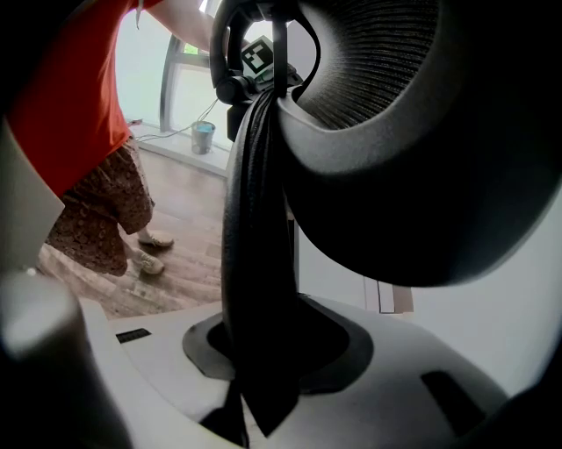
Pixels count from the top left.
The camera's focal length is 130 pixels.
- camera range to the bucket (centimeters): 102.1
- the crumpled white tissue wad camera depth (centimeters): Not in view.
- spatial distance pixel (163, 170) to pixel (222, 190) (centimeters): 62.1
- pixel (165, 185) depth from viewpoint (centimeters): 91.6
